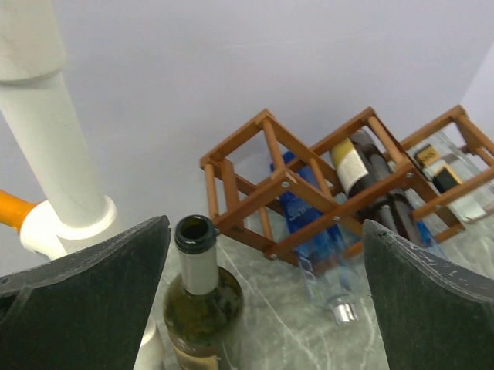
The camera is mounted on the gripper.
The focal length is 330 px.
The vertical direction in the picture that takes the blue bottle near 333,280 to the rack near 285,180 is up.
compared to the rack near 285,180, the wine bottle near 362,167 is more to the right in this shot.
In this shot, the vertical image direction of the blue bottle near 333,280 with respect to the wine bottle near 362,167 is down.
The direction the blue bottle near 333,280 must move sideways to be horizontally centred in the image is left.
